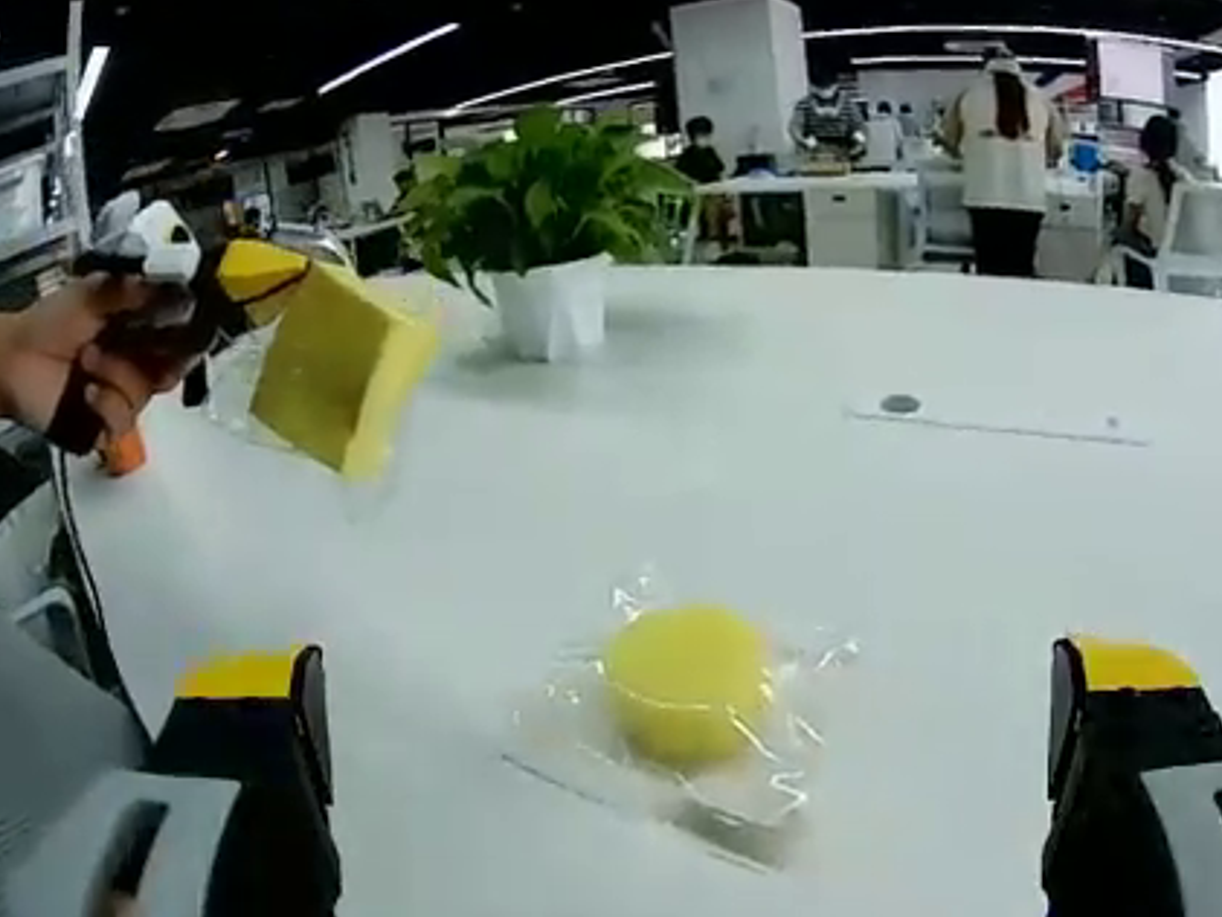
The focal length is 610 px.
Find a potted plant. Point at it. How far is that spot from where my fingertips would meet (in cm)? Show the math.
Where the fingertips would meet: pixel (740, 632), depth ≈ 12.8 cm
Potted plant: pixel (541, 242), depth ≈ 71.1 cm
Forward = object depth - fingertip depth = 71.1 - 12.8 = 58.3 cm
Right of the fingertips ≈ -19.0 cm
Down from the fingertips ≈ -22.5 cm
Total distance = sqrt(forward^2 + right^2 + down^2) = sqrt(58.3^2 + (-19.0)^2 + (-22.5)^2) = 65.3 cm
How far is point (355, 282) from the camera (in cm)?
25.8
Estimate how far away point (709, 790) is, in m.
0.227
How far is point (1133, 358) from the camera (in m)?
0.601
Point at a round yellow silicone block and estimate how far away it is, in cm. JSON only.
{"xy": [689, 668], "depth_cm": 25.2}
